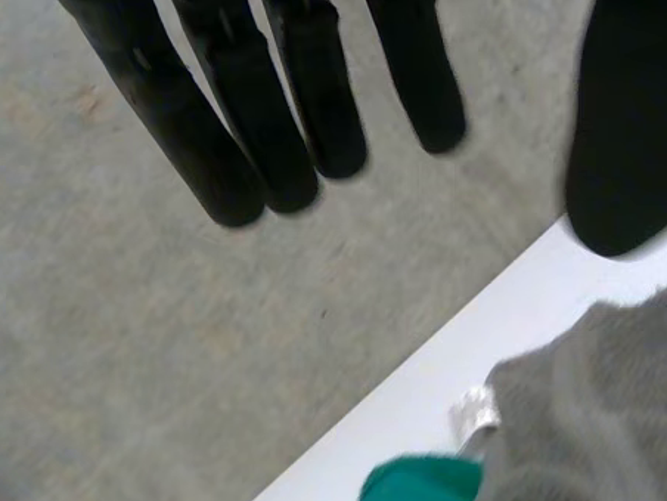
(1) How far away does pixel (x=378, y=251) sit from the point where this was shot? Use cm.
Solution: 63.3 centimetres
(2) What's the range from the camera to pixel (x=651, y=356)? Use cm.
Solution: 31.3 centimetres
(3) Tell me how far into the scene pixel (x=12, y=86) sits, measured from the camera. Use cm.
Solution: 55.5 centimetres
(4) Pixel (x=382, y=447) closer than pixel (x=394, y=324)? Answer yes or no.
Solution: yes
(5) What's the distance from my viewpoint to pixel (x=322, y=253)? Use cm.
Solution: 62.2 centimetres
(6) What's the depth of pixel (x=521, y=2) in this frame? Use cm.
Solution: 64.3 centimetres
